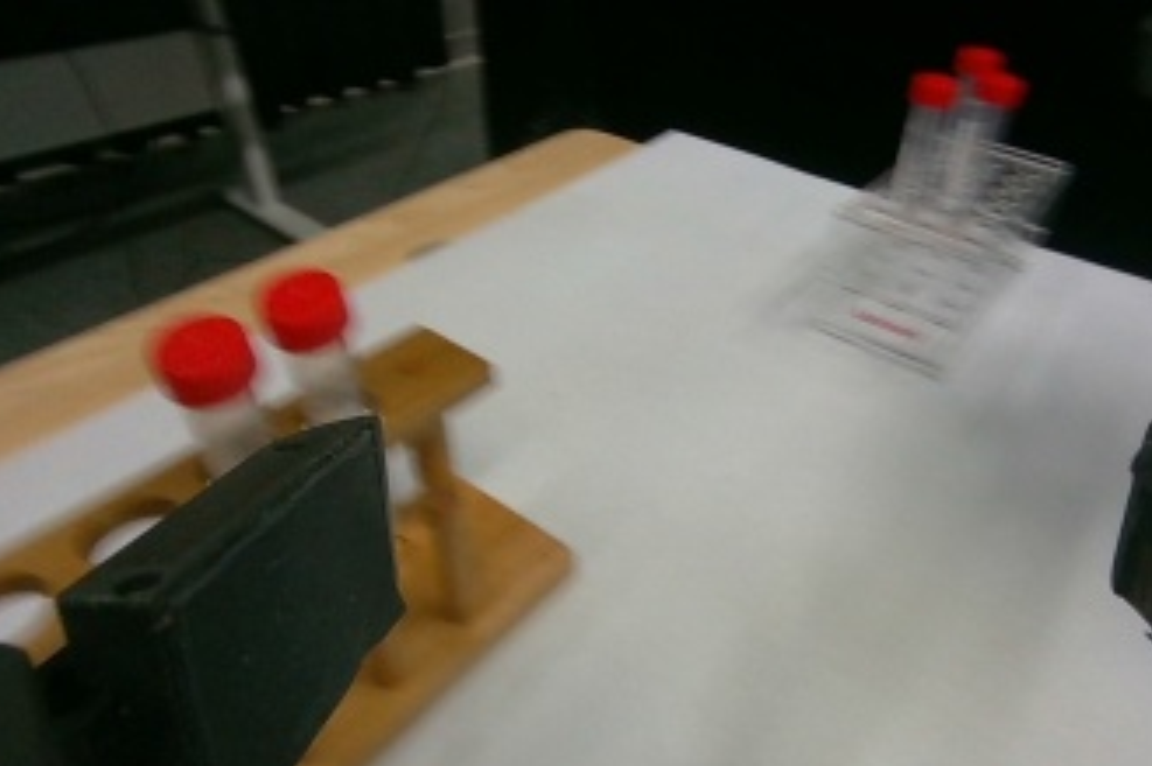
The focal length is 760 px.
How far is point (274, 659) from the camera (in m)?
0.07
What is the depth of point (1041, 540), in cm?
32.2
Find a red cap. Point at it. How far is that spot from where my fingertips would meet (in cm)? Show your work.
Where the fingertips would meet: pixel (747, 471), depth ≈ 11.4 cm
Red cap: pixel (204, 355), depth ≈ 16.6 cm
Ahead = object depth − fingertip depth = 16.6 − 11.4 = 5.2 cm
Right of the fingertips ≈ -11.5 cm
Down from the fingertips ≈ -2.2 cm
Total distance = √(ahead² + right² + down²) = √(5.2² + (-11.5)² + (-2.2)²) = 12.8 cm
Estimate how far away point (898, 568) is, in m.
0.30
